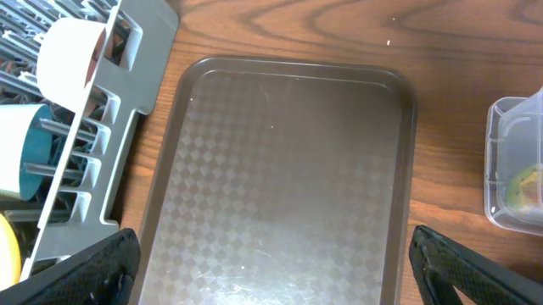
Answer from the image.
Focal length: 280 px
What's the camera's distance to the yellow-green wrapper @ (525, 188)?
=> 26.1 cm
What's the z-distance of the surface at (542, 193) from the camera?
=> 22.2 cm
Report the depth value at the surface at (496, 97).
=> 30.4 cm
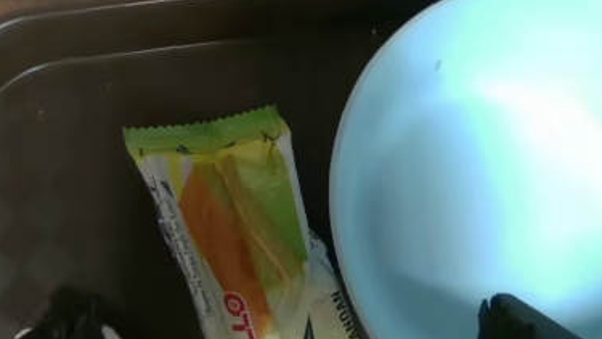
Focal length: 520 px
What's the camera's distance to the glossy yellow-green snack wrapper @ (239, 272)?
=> 14.9 cm
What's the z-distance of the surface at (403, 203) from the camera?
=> 16.7 cm
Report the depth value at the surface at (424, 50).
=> 14.4 cm
